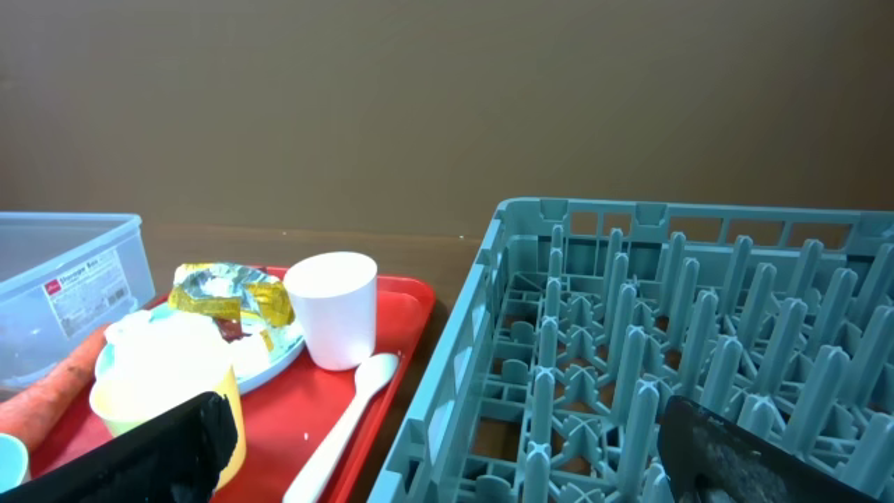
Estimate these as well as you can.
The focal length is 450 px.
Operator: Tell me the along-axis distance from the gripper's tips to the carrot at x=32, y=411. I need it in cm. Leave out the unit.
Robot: 16.8
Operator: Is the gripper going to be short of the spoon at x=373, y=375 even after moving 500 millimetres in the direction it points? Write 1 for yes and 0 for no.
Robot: 0
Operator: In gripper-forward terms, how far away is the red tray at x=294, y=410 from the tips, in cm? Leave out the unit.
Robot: 19.2
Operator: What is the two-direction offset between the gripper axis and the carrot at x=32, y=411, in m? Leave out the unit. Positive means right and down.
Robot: [-0.292, 0.165]
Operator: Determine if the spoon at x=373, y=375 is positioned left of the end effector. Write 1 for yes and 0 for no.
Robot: 1
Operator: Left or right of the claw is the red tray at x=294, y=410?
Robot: left
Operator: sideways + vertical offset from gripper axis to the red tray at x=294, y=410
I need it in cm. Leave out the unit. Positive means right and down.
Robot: [-11.6, 18.5]
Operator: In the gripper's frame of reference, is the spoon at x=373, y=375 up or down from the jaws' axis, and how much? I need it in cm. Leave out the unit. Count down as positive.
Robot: 17.4
